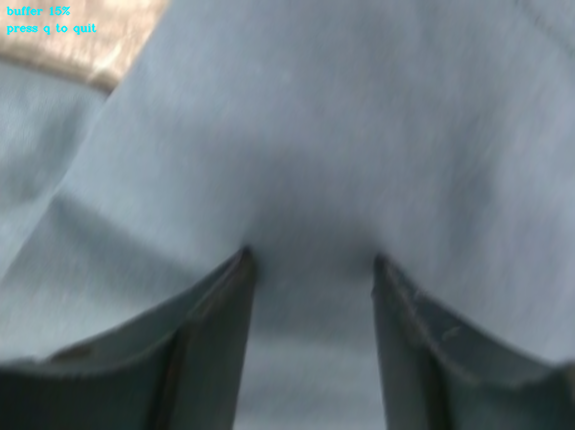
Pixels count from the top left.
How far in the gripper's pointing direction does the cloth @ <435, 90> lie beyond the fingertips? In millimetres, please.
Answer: Roughly 31 millimeters.
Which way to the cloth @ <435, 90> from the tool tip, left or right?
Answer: Right.
